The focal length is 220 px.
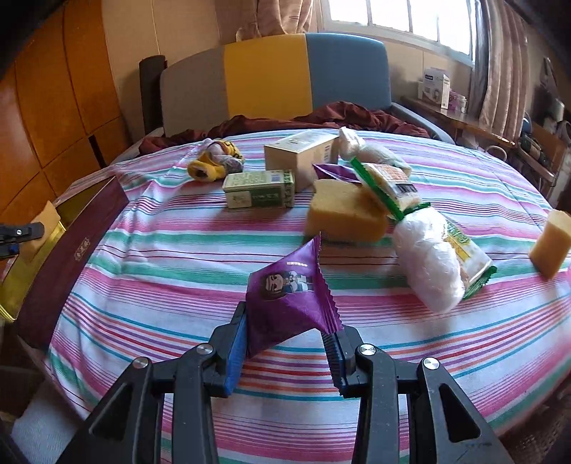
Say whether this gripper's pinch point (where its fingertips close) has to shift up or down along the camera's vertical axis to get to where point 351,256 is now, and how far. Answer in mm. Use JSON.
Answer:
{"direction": "up", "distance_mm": 31}

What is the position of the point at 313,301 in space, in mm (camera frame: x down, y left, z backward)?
(23, -13, -98)

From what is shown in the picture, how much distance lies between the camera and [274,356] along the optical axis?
12.2cm

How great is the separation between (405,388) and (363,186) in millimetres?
167

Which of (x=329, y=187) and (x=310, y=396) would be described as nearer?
(x=310, y=396)

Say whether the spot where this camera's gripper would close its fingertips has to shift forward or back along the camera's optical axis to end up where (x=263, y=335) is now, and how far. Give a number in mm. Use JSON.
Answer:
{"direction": "back", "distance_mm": 28}

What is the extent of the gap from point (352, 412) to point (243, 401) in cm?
6.2

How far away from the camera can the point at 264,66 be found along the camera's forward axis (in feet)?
2.314

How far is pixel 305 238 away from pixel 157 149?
596 millimetres

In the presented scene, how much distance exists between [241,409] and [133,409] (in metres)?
0.076

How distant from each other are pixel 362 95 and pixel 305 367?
1028mm

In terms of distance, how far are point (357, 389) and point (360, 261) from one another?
121 mm

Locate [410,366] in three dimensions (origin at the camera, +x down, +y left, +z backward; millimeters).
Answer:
(45, -48, -66)

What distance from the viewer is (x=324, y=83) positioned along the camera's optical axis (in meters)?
0.732

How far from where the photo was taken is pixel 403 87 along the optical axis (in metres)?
0.892

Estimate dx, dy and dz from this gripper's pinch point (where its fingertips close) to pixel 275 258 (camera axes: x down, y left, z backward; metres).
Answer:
(-0.029, 0.008, -0.049)

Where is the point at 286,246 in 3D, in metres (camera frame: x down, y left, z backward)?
(-0.003, -0.002, -0.188)

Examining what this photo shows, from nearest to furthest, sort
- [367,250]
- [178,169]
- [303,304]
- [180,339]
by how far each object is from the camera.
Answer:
[303,304]
[180,339]
[367,250]
[178,169]

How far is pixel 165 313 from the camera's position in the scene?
0.145 meters

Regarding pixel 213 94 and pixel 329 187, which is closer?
pixel 329 187

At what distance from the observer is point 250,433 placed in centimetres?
9.0

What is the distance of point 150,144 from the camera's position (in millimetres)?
531

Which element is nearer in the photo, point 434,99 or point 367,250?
point 367,250

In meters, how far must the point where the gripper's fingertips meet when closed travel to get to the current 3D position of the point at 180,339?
0.077

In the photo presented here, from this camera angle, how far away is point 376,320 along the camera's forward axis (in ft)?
0.436

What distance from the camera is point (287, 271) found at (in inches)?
4.23

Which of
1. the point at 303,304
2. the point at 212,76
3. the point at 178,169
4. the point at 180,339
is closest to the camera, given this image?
the point at 303,304
